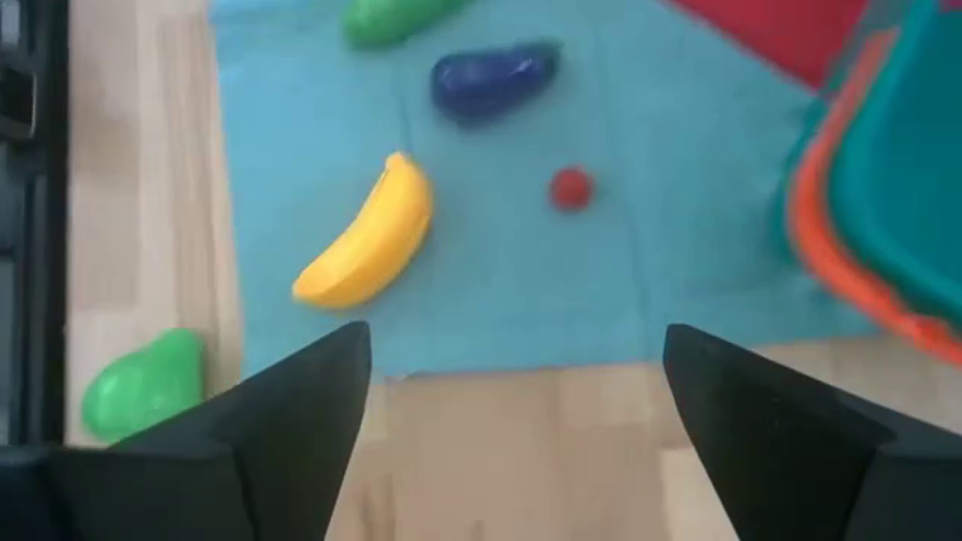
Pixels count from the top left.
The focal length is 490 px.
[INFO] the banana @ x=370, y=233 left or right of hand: Left
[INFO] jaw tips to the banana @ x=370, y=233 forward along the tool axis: 13.8cm
